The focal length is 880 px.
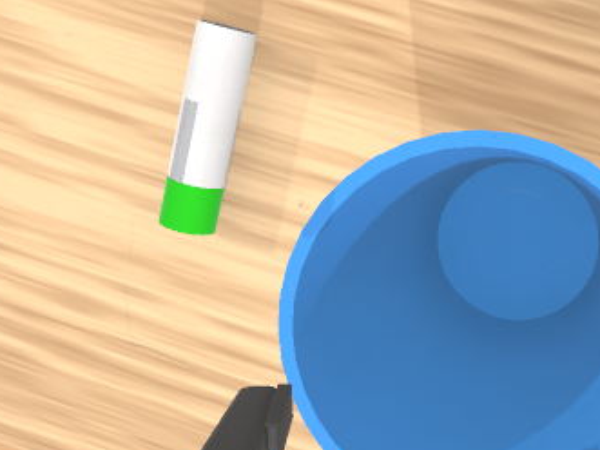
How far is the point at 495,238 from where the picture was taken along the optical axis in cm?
26.5

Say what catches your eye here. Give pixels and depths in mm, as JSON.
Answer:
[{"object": "cup", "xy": [484, 331], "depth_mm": 257}, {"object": "battery", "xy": [207, 127], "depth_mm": 274}]

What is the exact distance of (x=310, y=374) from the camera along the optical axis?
0.590 ft

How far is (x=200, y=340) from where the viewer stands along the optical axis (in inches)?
12.06

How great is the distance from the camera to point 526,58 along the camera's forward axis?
0.847ft

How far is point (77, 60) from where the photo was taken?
30.4 centimetres
